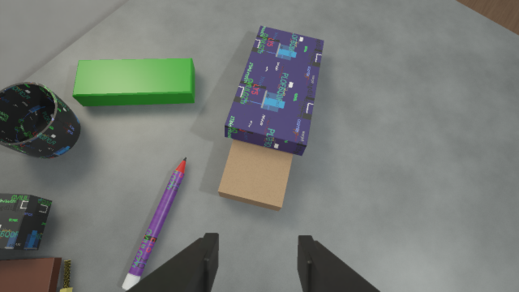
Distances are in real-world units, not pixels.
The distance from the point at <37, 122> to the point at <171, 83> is 15 cm.
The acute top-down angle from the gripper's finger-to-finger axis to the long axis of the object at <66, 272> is 79 deg.
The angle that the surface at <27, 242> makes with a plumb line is 0 deg.
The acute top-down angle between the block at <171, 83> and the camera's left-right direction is 4 deg.
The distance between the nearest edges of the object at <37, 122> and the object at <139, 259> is 11 cm.
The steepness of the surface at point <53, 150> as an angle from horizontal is 84 deg.
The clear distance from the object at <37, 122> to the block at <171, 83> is 1 cm.
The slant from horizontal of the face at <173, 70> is 0 deg.
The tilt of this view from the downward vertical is 21 deg.
